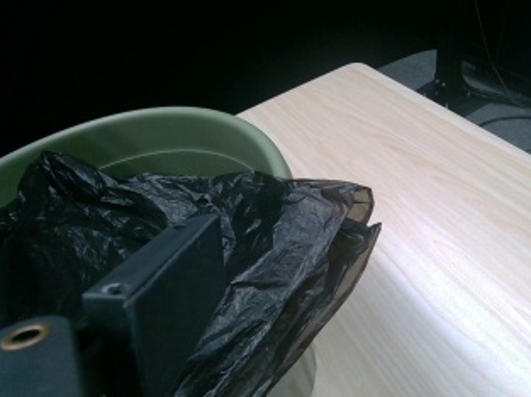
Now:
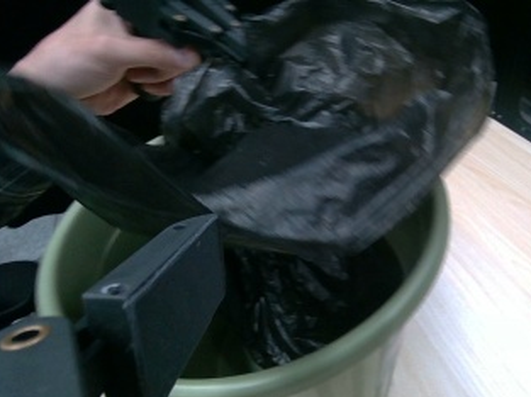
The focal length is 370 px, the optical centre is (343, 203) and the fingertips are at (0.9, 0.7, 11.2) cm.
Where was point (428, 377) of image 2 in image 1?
[349, 379]
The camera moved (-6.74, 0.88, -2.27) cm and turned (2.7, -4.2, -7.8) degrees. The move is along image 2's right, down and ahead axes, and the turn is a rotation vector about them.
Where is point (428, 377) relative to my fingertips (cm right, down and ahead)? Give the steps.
In image 1: (349, 379)
Lens distortion: small
With the camera's turn undone = (349, 379) rotated by (-2.7, 4.2, 7.8) degrees = (351, 402)
Shift in x = 351 - 428 = -77 px
Pixels from centre = 351 - 343 = 8 px
Depth = (focal length * move right - pixels from centre * move ahead) / shift = (370 * (-6.74) - 8 * (-2.27)) / (-77) = (-2493.8 - (-18.16)) / (-77) = -2475.64 / (-77) = 32.2 cm
Right of the camera = (x - centre x) * depth / focal length = (428 - 343) * 32.2 / 370 = 7.4 cm
Down from the camera = (y - centre y) * depth / focal length = (377 - 203) * 32.2 / 370 = 15.1 cm
Offset = (right, down, depth) - fingertips = (7.4, 15.1, 32.2) - (0.9, 0.7, 11.2) = (6.5, 14.4, 21.0) cm
Would the fingertips close on that exact spot? no
